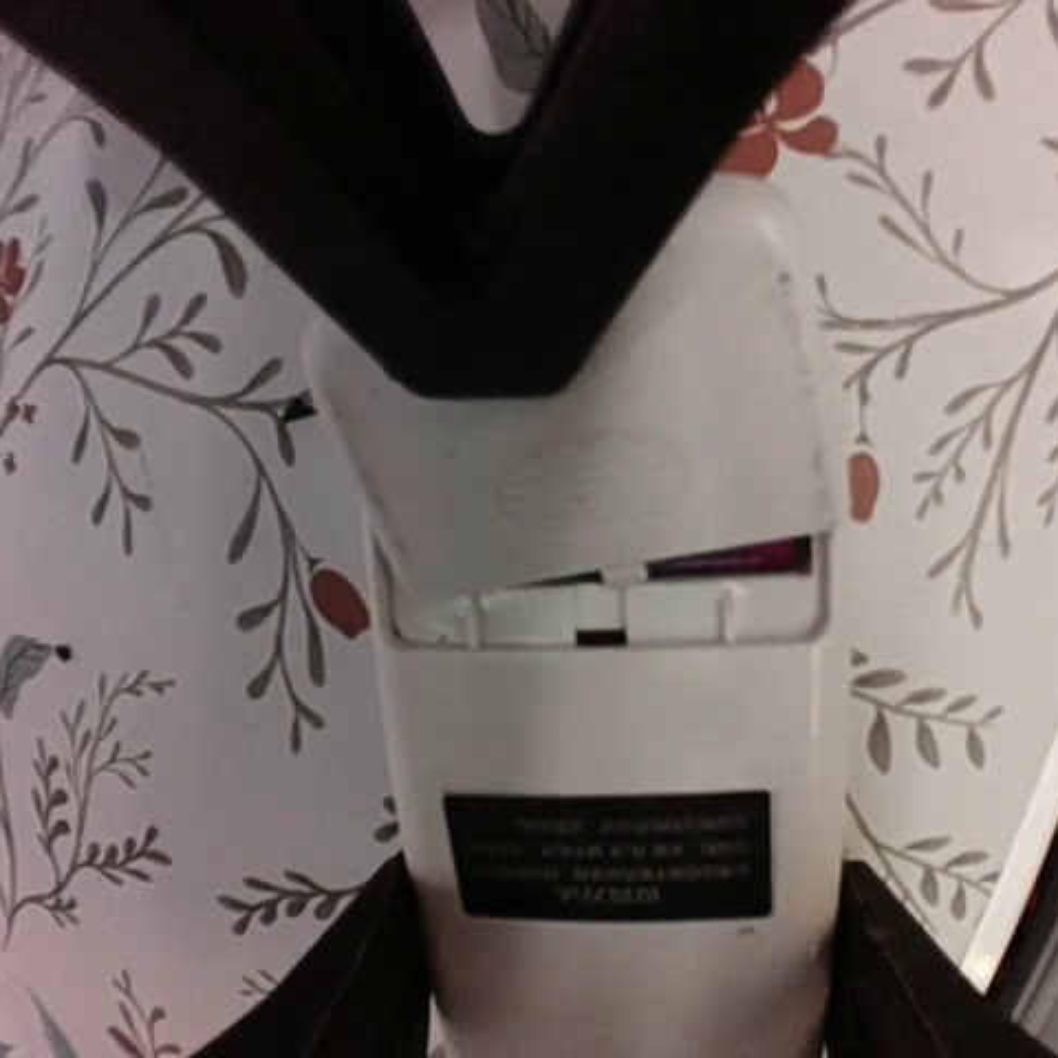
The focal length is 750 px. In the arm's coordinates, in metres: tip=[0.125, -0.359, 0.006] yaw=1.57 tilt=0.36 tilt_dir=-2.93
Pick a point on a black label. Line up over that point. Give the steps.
Black label: pixel (686, 858)
Spot straight below the gripper: (626, 898)
Error right in the image ≈ 0.008 m
Error up in the image ≈ 0.016 m
Image right, in the arm's axes = (cos(yaw), sin(yaw)) = (cos(1.57), sin(1.57)) = (0.001, 1.000)
Image up, in the arm's axes = (-sin(yaw), cos(yaw)) = (-1.000, 0.001)
Move = error right × image right + error up × image up = 0.008 × (0.001, 1.000) + 0.016 × (-1.000, 0.001) = (-0.016, 0.008) m
New position = tip + move = (0.125, -0.359) + (-0.016, 0.008) = (0.109, -0.351) m
Length of the move = √((-0.016)² + 0.008²) = 0.018 m
Lined up before the move (within 0.02 m)? 0.018 < 0.02, so yes
